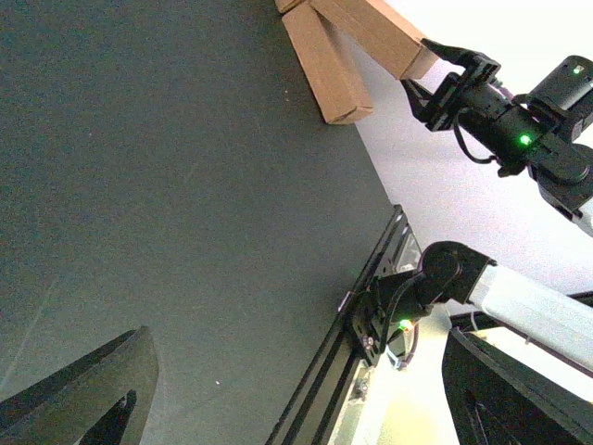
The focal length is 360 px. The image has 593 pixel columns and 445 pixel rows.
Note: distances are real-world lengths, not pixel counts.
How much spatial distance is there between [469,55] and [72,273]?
47.1 cm

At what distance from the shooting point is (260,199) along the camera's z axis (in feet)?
1.20

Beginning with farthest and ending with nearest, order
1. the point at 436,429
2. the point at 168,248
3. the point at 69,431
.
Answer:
the point at 436,429 > the point at 168,248 > the point at 69,431

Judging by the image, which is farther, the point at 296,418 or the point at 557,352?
the point at 557,352

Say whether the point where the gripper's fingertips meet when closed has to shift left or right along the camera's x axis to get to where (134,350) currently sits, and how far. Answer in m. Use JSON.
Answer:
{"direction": "left", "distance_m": 0.038}

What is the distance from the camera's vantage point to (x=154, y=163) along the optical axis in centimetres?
26.8

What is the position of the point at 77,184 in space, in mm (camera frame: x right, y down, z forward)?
(-131, -24, 215)

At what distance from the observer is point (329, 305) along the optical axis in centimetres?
40.7

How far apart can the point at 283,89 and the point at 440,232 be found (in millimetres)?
461

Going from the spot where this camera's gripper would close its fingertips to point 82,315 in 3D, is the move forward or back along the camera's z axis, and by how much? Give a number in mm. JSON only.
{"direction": "forward", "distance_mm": 100}

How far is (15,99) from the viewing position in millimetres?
202

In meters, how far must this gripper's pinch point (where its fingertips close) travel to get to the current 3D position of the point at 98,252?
0.17

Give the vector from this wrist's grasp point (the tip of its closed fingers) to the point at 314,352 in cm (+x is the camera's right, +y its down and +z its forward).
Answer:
(1.6, 9.2, 26.3)

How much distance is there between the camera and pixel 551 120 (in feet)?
1.31

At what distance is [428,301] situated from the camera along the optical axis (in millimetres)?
437

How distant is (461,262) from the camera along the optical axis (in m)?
0.43

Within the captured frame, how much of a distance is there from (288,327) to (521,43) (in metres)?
0.59

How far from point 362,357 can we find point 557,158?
0.30m

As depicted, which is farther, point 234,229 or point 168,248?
point 234,229

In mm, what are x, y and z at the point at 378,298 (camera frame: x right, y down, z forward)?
(105, 95, 471)

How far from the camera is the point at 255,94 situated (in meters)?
0.42

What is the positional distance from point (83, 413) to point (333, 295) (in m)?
0.37

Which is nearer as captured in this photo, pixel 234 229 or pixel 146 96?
pixel 146 96

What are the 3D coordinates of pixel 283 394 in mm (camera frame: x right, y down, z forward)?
(-11, 142, 304)

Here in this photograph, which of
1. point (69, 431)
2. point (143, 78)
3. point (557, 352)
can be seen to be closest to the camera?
point (69, 431)

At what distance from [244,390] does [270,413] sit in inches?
1.31

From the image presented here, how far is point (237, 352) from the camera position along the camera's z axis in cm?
27.7
